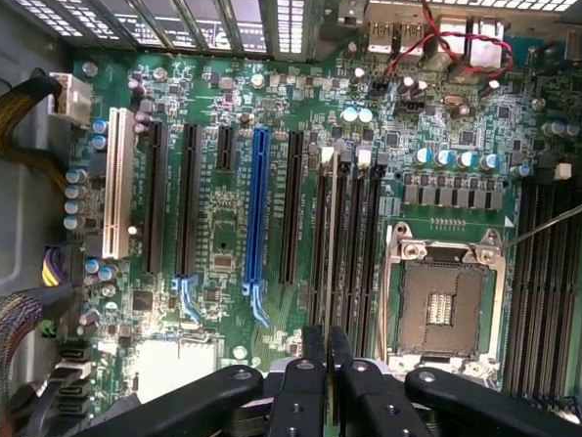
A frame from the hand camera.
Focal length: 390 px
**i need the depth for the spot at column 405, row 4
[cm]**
Approximately 19.3cm

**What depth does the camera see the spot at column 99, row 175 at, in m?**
Approximately 0.225m

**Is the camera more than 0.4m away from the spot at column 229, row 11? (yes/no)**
No

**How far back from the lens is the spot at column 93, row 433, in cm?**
Approximately 7.5cm

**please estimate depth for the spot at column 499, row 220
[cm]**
Approximately 23.2cm

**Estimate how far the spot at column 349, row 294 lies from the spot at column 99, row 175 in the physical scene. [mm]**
Approximately 163mm

